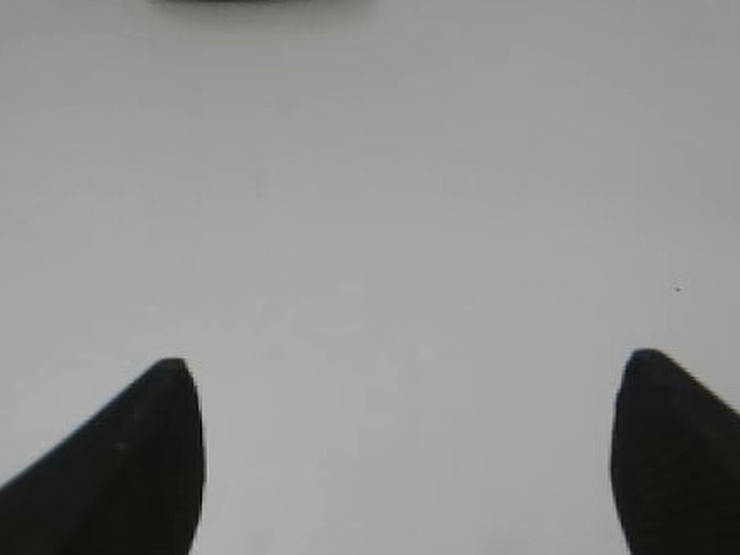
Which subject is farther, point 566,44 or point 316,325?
point 566,44

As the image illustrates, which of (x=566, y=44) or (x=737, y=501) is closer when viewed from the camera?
(x=737, y=501)

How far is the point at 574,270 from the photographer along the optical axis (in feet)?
1.329

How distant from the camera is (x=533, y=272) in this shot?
0.405 meters

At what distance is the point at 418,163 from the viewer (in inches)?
17.72

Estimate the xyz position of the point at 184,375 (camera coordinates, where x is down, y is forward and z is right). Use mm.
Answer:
(13, 114, -25)

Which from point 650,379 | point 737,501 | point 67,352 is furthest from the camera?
point 67,352

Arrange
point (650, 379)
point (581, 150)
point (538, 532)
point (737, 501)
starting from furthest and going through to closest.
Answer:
point (581, 150), point (538, 532), point (650, 379), point (737, 501)

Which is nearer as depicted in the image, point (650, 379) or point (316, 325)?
point (650, 379)

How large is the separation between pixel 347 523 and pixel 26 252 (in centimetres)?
21.1

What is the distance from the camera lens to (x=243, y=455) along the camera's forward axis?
1.168 feet

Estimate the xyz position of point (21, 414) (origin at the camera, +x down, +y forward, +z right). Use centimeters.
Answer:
(5.8, 37.1, -14.8)

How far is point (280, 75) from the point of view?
0.494 m

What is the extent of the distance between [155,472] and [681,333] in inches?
12.91

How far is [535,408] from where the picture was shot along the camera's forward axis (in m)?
0.363

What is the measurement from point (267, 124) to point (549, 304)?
19.0 cm

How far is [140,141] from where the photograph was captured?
46.5 centimetres

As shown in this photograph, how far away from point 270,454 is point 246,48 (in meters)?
0.264

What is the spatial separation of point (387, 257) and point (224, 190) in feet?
0.317

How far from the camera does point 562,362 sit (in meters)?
0.376

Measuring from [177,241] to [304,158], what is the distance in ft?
0.270

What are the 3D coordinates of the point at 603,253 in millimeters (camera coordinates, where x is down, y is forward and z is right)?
(-12, 411, 117)

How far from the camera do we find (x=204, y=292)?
405 millimetres
